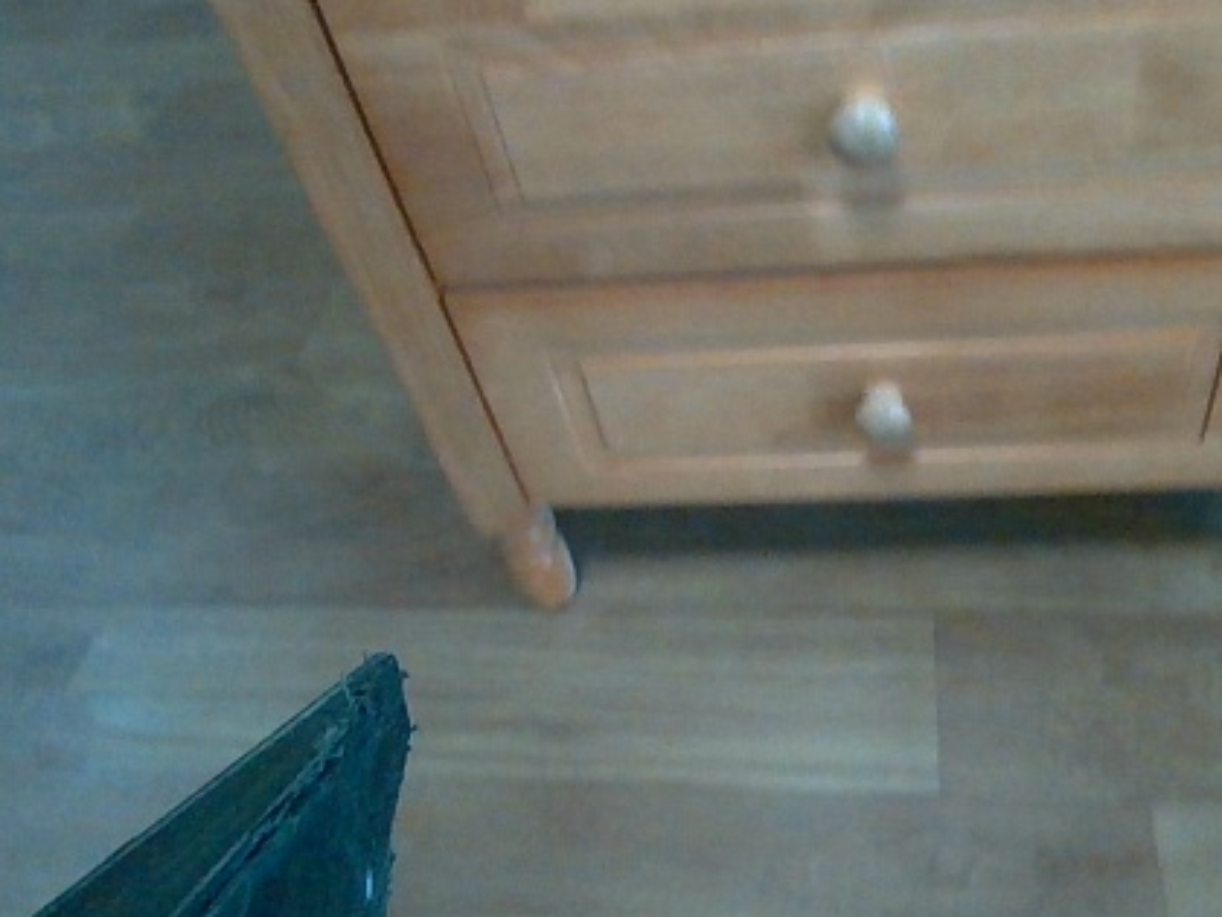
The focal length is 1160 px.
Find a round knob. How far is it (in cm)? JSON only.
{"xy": [862, 132], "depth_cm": 41.2}
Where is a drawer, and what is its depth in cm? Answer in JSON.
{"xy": [1115, 374], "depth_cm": 51.2}
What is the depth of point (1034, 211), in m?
0.445
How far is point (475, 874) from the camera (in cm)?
59.5
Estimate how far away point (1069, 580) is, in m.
0.668
